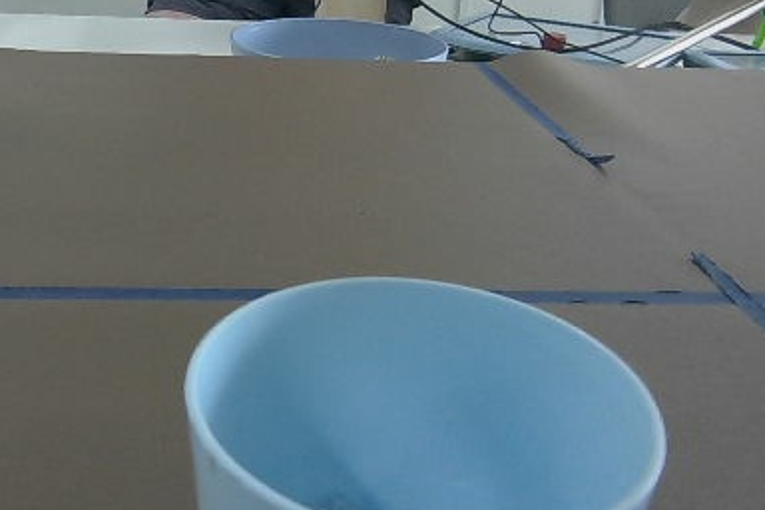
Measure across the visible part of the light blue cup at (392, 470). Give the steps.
Actual size: about 6.8 cm
Endpoints: (196, 470), (660, 470)
Size in the image = 660 - 196 = 464 px
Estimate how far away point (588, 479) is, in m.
0.164
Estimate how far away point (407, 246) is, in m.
0.410
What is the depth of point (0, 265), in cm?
37.6
